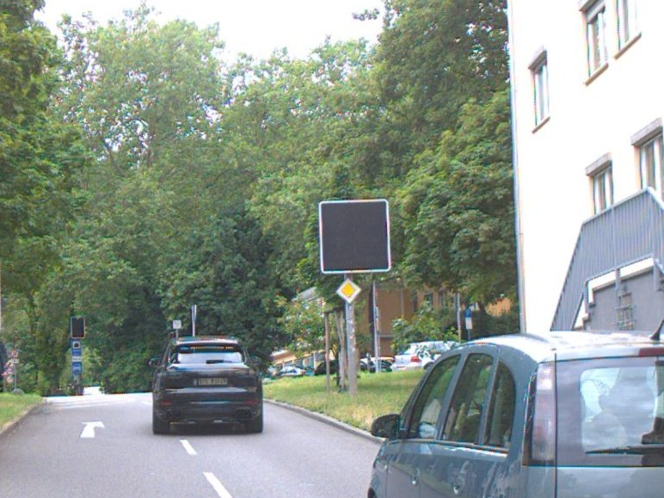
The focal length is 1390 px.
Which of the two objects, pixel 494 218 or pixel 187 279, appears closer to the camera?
pixel 494 218

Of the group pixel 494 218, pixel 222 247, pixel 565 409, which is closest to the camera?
pixel 565 409

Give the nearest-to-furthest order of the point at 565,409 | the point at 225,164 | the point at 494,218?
the point at 565,409, the point at 494,218, the point at 225,164

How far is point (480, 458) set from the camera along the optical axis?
6.89m

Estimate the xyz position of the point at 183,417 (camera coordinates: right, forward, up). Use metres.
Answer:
(-2.55, 23.73, -2.76)

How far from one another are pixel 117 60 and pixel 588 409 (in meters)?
67.2

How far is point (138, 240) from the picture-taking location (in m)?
69.6

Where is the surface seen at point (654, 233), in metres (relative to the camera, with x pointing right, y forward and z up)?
(3.94, 17.73, 0.17)

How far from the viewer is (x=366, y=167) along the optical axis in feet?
130

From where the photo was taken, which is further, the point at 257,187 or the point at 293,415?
the point at 257,187

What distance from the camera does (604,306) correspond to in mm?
20120

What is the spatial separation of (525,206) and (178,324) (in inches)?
1649

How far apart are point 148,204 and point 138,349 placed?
28.9 feet

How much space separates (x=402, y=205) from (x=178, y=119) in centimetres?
4155

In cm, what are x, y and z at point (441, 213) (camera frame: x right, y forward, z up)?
(239, 3123, 73)

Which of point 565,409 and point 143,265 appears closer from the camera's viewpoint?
point 565,409

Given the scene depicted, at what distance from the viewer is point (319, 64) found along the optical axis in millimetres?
69191

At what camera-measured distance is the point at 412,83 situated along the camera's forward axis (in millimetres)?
38092

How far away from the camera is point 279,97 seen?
68847 millimetres

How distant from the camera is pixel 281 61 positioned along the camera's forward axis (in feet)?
257

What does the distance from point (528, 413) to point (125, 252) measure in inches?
2754

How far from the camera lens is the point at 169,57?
71.5 m

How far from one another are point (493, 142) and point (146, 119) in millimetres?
41737
